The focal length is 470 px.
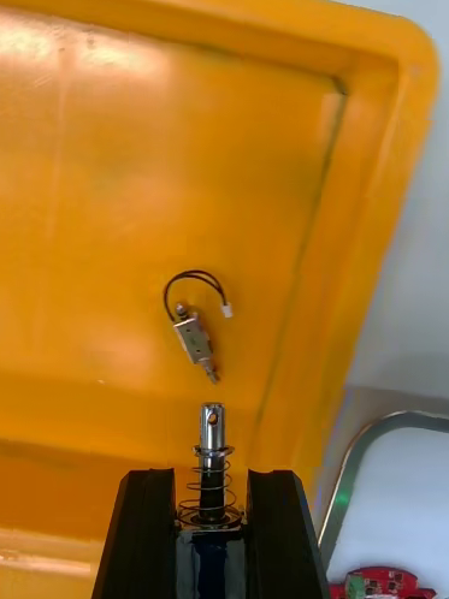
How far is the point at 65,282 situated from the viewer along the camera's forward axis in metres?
0.288

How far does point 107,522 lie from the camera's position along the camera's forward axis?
0.944 ft

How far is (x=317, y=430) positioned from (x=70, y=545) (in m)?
0.154

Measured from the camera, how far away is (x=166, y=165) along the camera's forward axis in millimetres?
266

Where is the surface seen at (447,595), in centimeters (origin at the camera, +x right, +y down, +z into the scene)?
(17.2, 22.8, 38.4)

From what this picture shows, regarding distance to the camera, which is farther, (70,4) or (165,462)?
(165,462)

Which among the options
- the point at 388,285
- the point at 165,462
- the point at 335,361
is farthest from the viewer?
the point at 165,462

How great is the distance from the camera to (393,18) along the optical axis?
187 mm

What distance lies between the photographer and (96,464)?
329 millimetres

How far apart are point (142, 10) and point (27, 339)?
0.205m

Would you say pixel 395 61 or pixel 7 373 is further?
pixel 7 373

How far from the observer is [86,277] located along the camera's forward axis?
288 millimetres

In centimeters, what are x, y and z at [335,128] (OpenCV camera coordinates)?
(6.3, -9.7, 26.2)

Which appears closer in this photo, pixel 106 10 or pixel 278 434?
pixel 106 10

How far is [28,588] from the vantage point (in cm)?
37.3

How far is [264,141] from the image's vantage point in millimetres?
264

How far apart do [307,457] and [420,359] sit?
11.2cm

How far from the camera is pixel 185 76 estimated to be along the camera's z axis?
25.0cm

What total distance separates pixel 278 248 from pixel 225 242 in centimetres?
3.2

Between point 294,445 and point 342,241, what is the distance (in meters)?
0.111

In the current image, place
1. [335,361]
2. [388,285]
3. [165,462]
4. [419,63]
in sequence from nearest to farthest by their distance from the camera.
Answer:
[419,63], [335,361], [388,285], [165,462]

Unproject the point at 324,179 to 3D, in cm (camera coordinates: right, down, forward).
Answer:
(5.8, -7.0, 27.2)

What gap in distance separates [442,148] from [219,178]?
13.1cm
